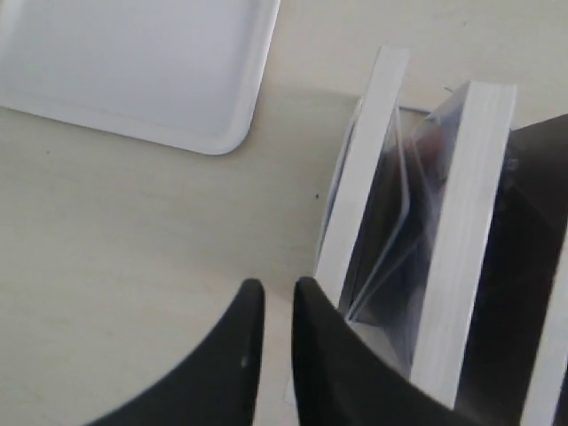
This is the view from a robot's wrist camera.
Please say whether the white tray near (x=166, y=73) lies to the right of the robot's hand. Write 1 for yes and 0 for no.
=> 0
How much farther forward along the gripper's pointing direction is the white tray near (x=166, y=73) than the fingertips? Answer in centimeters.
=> 31.3 centimeters ahead.
